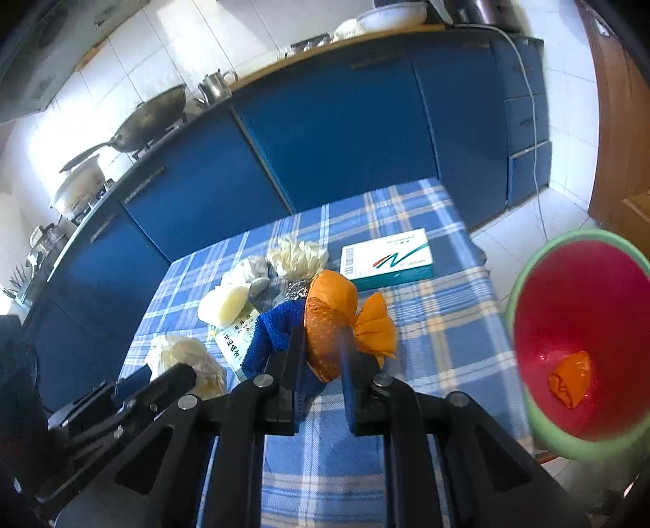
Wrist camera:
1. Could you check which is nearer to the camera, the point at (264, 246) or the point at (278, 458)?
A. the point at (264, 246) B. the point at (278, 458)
B. the point at (278, 458)
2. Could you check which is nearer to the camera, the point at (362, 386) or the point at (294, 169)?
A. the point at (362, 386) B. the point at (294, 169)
A. the point at (362, 386)
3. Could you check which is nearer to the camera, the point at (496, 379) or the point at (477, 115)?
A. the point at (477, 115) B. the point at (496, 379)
B. the point at (496, 379)
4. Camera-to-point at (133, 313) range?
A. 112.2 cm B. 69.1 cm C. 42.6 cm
B. 69.1 cm
